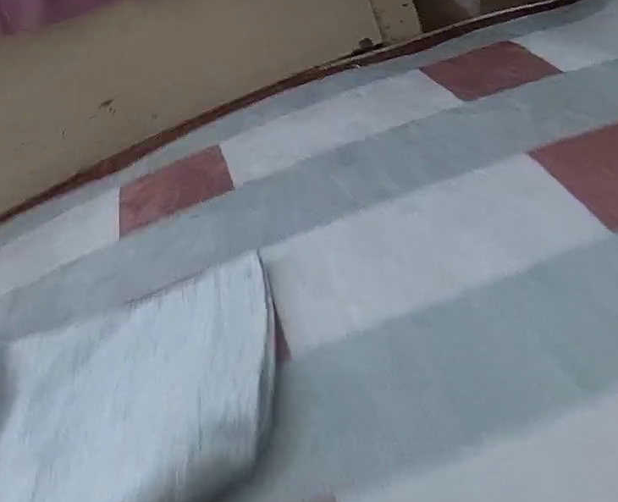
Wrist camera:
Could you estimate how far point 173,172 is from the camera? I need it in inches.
Point 173,172 sits about 14.9in away.
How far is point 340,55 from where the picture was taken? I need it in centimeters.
The camera is 43.7cm from point 340,55.
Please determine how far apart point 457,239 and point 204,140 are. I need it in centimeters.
I'd say 20.0cm.
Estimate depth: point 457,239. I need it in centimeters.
I'd say 25.9cm.
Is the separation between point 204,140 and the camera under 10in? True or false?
False
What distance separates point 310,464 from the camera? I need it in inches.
Approximately 7.6in.
